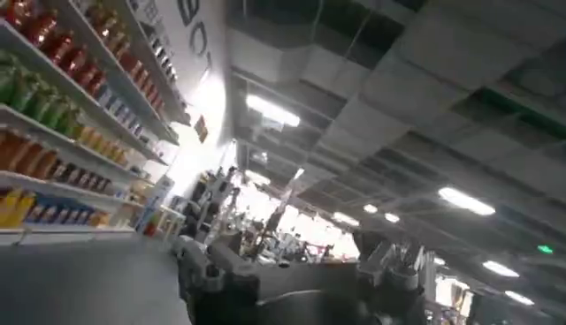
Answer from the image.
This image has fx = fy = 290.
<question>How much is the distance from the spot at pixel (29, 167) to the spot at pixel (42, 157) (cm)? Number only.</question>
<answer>8.8</answer>
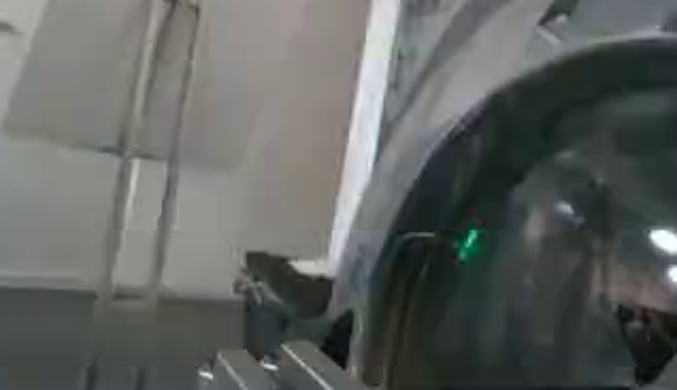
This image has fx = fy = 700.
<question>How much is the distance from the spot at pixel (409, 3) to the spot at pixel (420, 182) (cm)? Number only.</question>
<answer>18.1</answer>
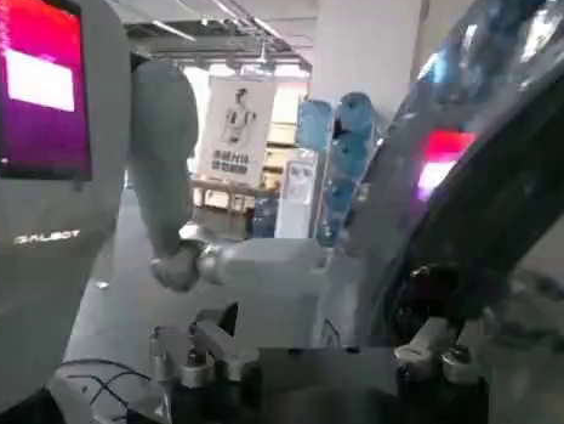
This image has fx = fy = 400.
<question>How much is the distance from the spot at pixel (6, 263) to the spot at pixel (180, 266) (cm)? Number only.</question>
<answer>27.8</answer>
